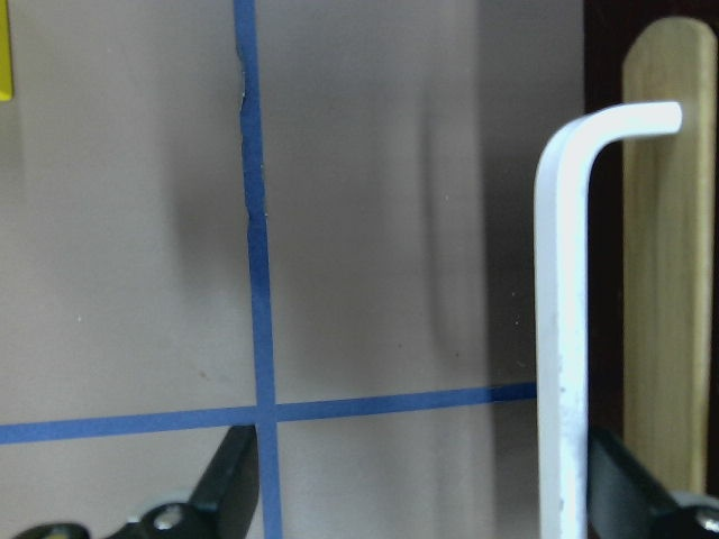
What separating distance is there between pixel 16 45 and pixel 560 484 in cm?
27.8

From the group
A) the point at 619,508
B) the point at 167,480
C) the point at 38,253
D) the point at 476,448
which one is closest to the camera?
the point at 619,508

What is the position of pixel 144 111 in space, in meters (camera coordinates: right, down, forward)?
(-0.103, -0.076, 0.247)

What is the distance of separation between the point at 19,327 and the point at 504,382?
252 mm

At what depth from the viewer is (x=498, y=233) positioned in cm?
28.6

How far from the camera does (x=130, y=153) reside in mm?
248

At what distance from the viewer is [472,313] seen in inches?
11.34

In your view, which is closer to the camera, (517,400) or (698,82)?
(698,82)

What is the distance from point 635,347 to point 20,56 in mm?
280

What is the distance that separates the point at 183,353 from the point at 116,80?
135mm

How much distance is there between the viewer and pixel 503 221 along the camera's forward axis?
0.285 m

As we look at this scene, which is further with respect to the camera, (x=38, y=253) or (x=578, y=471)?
(x=38, y=253)

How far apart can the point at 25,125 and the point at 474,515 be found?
311 millimetres

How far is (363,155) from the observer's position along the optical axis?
0.878 feet

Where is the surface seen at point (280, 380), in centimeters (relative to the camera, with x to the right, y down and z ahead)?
(-4.3, 5.7, 27.3)

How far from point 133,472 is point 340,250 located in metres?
0.155

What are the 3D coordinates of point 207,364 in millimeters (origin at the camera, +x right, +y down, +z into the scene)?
(-79, 47, 266)

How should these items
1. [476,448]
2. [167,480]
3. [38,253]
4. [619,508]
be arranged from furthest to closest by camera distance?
[476,448] > [167,480] > [38,253] > [619,508]

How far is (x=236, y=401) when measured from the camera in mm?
271

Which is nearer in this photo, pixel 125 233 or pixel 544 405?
pixel 544 405

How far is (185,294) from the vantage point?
0.854ft

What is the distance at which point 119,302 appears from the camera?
0.255 meters

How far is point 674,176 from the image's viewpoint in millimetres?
148
